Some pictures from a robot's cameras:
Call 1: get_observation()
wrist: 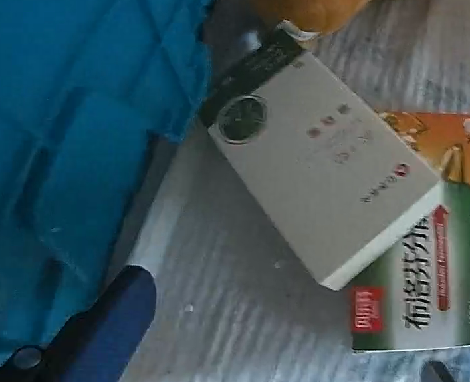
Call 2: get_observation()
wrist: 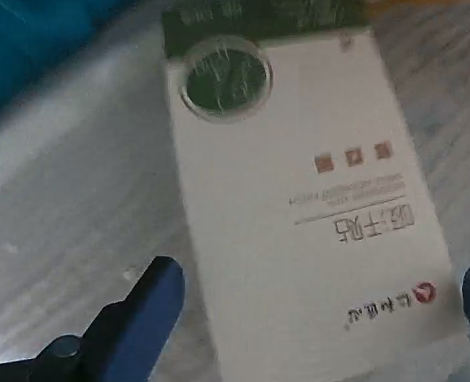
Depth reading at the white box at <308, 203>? Approximately 117 mm.
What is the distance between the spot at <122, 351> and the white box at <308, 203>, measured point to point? Approximately 66 mm.
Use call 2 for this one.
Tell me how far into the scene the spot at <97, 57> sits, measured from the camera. Approximately 186 mm.
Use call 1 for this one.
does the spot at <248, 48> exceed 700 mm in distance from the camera No.
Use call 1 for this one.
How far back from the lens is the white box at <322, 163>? Approximately 205 mm.
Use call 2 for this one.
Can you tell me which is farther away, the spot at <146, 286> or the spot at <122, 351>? The spot at <146, 286>.
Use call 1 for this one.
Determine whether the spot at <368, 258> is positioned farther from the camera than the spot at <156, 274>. No.
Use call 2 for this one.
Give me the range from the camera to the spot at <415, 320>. Approximately 104 mm.
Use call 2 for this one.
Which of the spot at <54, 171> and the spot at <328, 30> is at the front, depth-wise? The spot at <328, 30>.
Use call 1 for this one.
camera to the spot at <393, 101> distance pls Approximately 261 mm.
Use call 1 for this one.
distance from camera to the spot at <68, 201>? Approximately 120 mm.
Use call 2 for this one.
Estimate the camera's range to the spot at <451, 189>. Approximately 158 mm.
